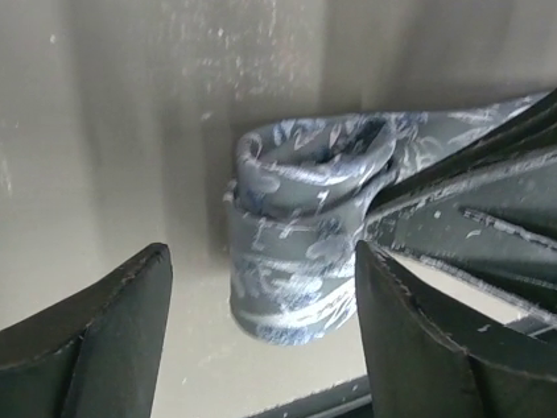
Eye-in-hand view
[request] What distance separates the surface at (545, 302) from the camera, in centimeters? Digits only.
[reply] 16
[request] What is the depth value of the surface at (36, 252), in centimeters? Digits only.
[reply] 16
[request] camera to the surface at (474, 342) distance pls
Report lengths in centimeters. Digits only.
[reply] 8
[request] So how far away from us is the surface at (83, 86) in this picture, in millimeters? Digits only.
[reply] 145
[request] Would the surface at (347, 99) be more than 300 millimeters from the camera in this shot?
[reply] no
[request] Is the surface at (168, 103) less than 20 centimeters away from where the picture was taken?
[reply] yes
